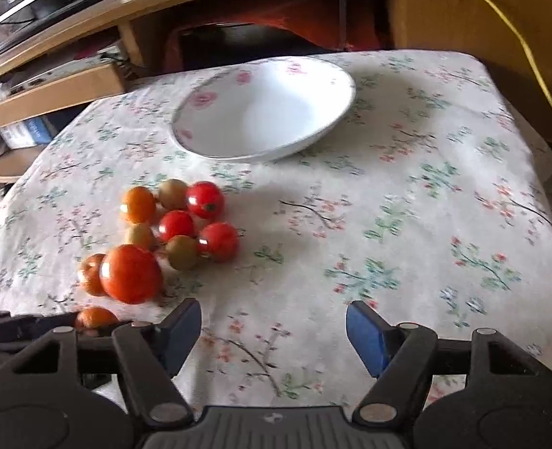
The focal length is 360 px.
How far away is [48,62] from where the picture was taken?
1.827 ft

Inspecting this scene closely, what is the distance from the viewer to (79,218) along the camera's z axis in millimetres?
316

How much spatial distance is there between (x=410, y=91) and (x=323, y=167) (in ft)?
0.484

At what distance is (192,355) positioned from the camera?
8.26 inches

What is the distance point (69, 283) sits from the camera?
0.266 m

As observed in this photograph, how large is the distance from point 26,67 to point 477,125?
0.833 meters

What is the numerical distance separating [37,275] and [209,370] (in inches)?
7.90

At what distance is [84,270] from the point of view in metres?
0.242

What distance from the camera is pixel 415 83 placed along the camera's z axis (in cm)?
35.2

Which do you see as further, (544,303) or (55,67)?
(55,67)

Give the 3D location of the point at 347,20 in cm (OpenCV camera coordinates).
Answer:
(12.5, -35.2, 53.8)

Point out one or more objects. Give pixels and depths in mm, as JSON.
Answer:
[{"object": "cardboard box", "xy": [509, 50], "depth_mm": 355}]

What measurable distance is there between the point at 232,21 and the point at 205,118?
9.45 inches

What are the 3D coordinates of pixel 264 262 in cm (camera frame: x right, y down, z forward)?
(-0.8, 2.7, 24.7)

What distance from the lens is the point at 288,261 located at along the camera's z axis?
0.244m

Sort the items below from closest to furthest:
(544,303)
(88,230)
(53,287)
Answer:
(544,303) → (53,287) → (88,230)

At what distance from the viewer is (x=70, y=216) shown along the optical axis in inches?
12.64

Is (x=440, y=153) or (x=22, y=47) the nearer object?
(x=440, y=153)
